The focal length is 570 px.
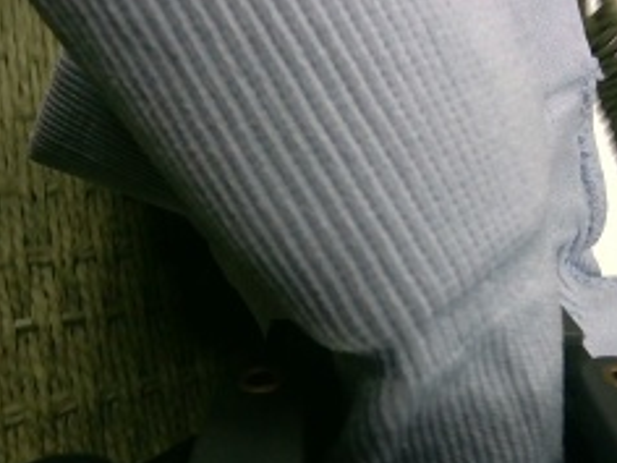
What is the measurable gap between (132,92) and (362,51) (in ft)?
0.08

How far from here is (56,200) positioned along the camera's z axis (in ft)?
0.65

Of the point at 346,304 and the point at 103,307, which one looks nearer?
the point at 346,304

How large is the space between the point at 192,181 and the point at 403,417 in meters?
0.04

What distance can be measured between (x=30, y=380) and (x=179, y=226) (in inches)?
2.75

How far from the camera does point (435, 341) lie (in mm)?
68

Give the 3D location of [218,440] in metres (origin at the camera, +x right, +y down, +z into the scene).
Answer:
(-0.010, 0.024, 0.065)

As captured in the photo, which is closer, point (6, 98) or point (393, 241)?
point (393, 241)

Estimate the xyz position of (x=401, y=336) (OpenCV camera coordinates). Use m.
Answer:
(0.011, 0.013, 0.067)

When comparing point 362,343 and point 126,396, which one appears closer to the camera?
point 362,343

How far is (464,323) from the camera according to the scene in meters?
0.07

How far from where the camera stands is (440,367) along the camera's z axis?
6.9 centimetres

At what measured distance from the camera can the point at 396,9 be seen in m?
0.07

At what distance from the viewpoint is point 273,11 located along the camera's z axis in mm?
62

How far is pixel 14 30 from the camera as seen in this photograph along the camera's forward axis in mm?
212

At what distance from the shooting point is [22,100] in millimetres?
205

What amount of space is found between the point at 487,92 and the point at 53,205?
16.5cm

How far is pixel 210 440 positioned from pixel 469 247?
3.8 centimetres

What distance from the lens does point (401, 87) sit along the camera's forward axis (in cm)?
6.5

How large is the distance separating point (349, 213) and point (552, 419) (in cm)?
3.7

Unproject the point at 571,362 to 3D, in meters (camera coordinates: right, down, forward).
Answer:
(0.037, 0.018, 0.075)
